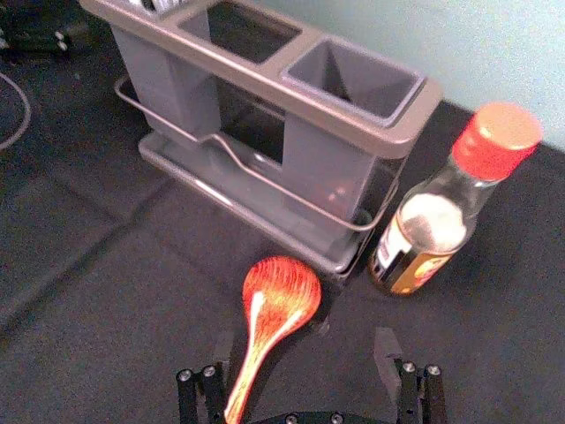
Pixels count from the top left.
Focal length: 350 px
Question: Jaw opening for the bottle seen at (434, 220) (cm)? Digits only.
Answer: 3.5

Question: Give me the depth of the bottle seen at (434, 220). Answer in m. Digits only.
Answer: 0.207

